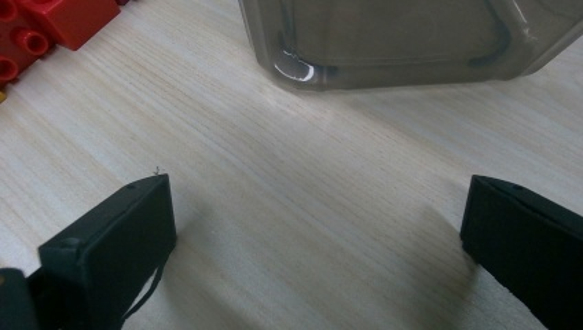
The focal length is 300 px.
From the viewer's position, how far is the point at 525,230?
65 millimetres

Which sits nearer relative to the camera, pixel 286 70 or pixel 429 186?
pixel 429 186

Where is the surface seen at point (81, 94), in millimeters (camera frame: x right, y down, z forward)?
(-86, -29, 122)

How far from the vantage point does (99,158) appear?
109mm

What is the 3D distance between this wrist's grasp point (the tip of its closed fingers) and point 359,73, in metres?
0.051

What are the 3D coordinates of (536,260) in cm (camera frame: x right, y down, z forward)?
(5.2, 2.0, 6.3)

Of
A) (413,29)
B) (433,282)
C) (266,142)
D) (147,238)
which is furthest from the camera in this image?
(413,29)

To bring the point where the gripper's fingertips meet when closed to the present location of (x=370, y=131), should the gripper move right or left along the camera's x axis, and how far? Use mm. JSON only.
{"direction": "right", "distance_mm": 22}

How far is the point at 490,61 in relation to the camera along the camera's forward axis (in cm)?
12.8

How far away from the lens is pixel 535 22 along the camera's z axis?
0.455ft

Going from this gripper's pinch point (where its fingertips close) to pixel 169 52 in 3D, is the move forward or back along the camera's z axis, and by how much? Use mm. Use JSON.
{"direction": "forward", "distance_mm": 21}

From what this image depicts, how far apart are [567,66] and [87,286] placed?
0.187 metres

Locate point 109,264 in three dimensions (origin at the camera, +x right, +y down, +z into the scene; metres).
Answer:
(-0.035, 0.019, 0.056)

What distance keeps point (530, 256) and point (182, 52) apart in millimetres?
140

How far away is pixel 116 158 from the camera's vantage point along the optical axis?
0.109m

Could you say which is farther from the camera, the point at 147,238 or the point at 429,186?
the point at 429,186

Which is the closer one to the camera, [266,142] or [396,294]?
[396,294]

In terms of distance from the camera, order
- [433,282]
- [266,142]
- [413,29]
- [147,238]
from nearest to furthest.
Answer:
1. [147,238]
2. [433,282]
3. [266,142]
4. [413,29]

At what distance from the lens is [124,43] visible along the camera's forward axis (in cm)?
13.6

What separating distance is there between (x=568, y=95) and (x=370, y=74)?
0.082m

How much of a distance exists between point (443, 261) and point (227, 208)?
71 millimetres

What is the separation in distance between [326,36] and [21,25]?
0.126 metres

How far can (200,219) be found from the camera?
0.323ft

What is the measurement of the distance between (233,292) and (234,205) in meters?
0.027

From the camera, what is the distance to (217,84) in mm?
125

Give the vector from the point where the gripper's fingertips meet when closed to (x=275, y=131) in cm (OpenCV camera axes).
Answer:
(-1.5, -1.9, 0.2)

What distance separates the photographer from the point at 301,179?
4.14 inches
